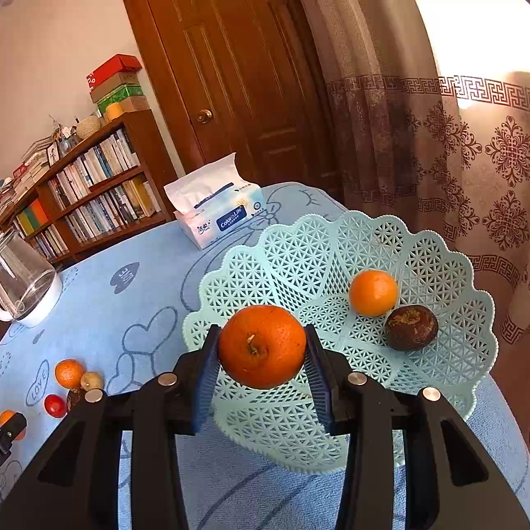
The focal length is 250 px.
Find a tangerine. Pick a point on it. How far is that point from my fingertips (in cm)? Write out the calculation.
Where the fingertips would meet: pixel (262, 338), depth ≈ 12.9 cm
Tangerine: pixel (261, 341), depth ≈ 9.5 cm
Forward = object depth − fingertip depth = 9.5 − 12.9 = -3.4 cm
Right of the fingertips ≈ -0.1 cm
Down from the fingertips ≈ -0.8 cm
Straight-line distance = √(forward² + right² + down²) = √((-3.4)² + (-0.1)² + (-0.8)²) = 3.5 cm
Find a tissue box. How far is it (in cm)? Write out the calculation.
Position in the image: (227, 208)
Opposite edges: (178, 220), (248, 182)
Size in the image = √((248 − 178)² + (220 − 182)²) = 80 px
Real size ≈ 12.3 cm
Depth = focal length × real size / size in the image = 250 × 12.3 / 80 = 38.4 cm
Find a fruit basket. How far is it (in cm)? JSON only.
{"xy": [300, 267], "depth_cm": 23.8}
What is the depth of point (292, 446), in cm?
10.9
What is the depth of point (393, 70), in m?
0.489
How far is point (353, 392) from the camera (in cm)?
6.9
